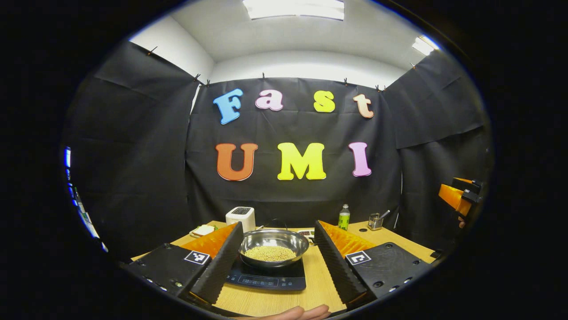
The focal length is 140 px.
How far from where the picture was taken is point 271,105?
3.489 feet

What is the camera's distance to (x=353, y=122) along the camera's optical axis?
100.6 centimetres

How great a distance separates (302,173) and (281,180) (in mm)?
163

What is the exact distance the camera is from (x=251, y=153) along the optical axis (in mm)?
1008

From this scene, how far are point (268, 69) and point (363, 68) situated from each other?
4.332 ft

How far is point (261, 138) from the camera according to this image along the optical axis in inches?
40.35

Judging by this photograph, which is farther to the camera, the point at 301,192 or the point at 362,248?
the point at 301,192

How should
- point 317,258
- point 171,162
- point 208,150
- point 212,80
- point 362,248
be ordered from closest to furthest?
point 362,248, point 317,258, point 171,162, point 208,150, point 212,80

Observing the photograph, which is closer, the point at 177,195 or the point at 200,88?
the point at 177,195

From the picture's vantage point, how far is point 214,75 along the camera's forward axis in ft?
4.480

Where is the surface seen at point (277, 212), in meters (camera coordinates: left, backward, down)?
(0.033, -0.931, 0.390)

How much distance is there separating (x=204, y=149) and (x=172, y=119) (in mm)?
421

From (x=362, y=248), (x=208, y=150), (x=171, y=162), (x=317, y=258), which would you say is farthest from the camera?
(x=208, y=150)

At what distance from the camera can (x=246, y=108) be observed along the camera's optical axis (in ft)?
3.486

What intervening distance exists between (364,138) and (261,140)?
2.659ft

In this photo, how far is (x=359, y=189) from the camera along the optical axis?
936 millimetres

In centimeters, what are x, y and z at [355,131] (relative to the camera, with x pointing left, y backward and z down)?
(-58.9, -100.7, -28.1)

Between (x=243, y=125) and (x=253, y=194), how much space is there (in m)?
0.596

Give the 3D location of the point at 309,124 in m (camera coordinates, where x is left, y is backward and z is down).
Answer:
(-0.208, -1.032, -0.328)

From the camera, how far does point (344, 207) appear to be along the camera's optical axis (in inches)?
27.41

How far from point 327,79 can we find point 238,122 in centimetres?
108.3

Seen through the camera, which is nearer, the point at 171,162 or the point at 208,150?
the point at 171,162

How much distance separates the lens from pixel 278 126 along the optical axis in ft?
3.405
